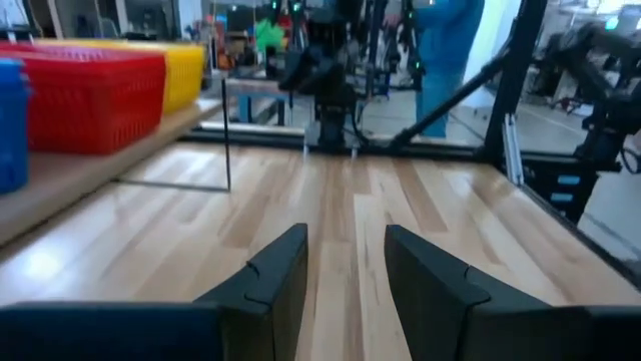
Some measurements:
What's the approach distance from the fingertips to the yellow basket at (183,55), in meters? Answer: 0.311
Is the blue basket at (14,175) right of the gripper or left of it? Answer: left
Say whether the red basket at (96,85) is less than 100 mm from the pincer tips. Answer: No
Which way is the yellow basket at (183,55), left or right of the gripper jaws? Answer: left
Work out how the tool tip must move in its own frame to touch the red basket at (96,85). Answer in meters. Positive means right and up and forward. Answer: -0.170, 0.043, 0.138
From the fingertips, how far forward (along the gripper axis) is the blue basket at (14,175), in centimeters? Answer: 8.3
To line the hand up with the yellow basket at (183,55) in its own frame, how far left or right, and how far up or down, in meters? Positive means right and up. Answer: -0.175, 0.067
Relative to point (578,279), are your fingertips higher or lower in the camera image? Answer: Higher
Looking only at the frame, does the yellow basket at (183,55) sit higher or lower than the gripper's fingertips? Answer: Higher
